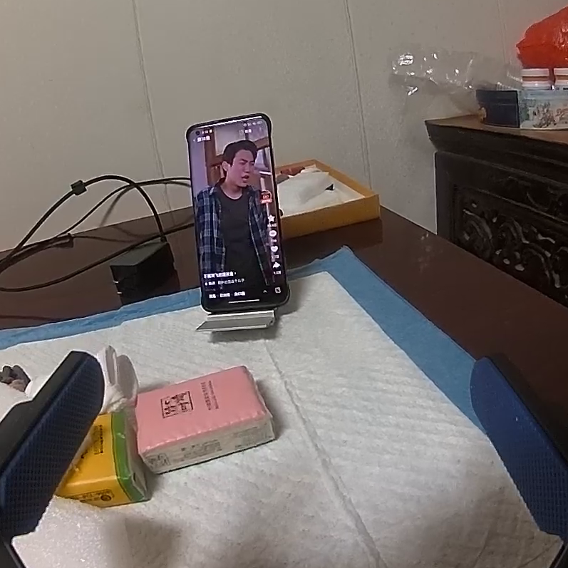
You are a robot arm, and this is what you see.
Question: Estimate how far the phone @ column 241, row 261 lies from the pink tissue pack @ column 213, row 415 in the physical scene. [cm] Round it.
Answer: Estimated: 16 centimetres.

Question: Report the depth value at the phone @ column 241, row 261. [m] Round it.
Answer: Approximately 0.36 metres.

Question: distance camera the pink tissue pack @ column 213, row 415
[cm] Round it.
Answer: Roughly 21 centimetres.

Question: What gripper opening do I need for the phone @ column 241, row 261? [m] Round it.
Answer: 0.07 metres wide.

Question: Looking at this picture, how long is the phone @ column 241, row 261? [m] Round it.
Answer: 0.16 metres, roughly.

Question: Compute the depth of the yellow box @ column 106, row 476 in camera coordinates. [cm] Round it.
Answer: 18 centimetres or so.

